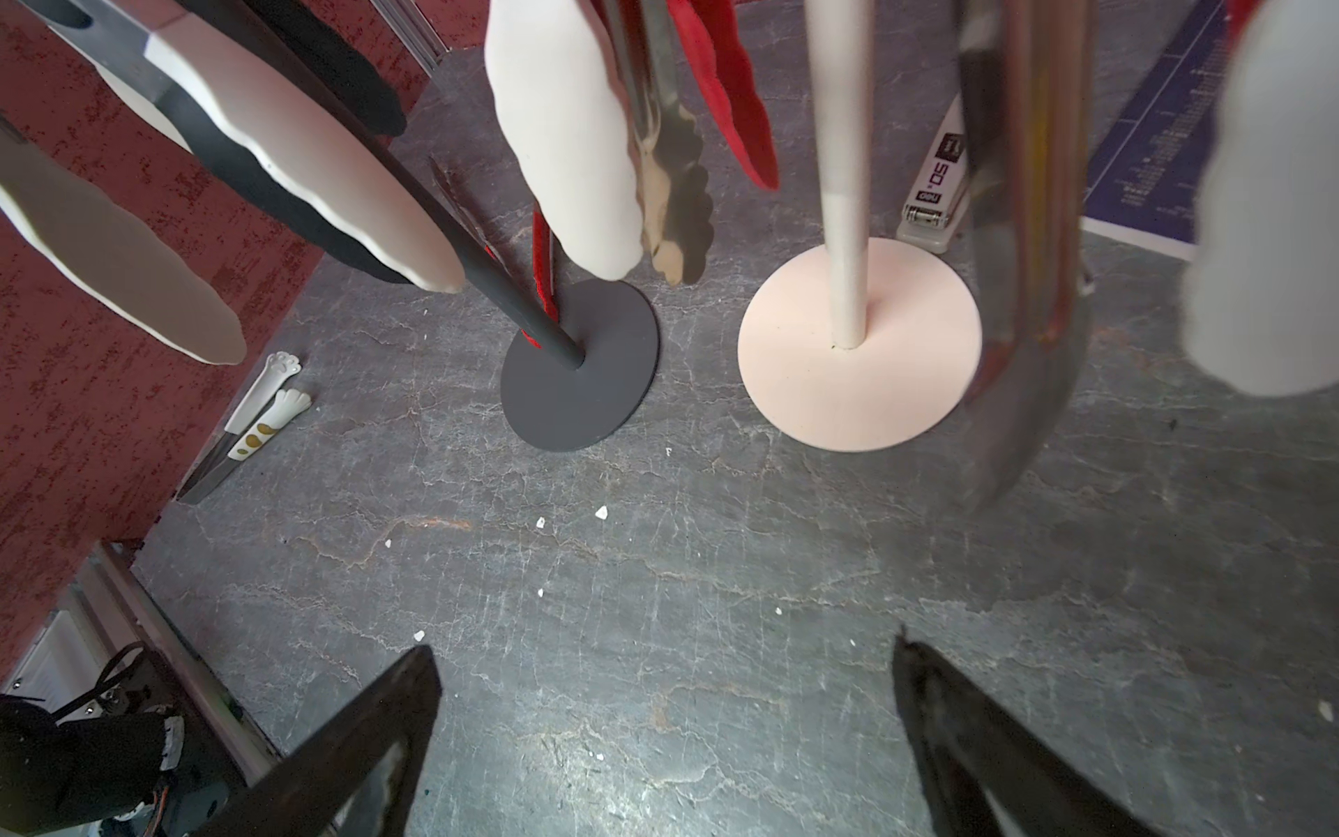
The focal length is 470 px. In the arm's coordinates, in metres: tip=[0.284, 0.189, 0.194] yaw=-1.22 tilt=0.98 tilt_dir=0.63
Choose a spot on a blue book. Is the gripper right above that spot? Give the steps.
Blue book: pixel (1146, 167)
Where the gripper would land: (793, 669)
Error right in the image: about 0.222 m
Error up in the image: about 0.235 m
Image right, in the arm's axes = (cos(yaw), sin(yaw)) = (cos(-1.22), sin(-1.22)) = (0.344, -0.939)
Image up, in the arm's axes = (-sin(yaw), cos(yaw)) = (0.939, 0.344)
Move = error right * image right + error up * image up = 0.222 * (0.344, -0.939) + 0.235 * (0.939, 0.344) = (0.297, -0.128) m
Target = tip + move = (0.284, 0.189) + (0.297, -0.128) = (0.581, 0.061) m
Distance to move = sqrt(0.297^2 + (-0.128)^2) = 0.323 m
Lined up (within 0.02 m)? 0.323 >= 0.02, so no
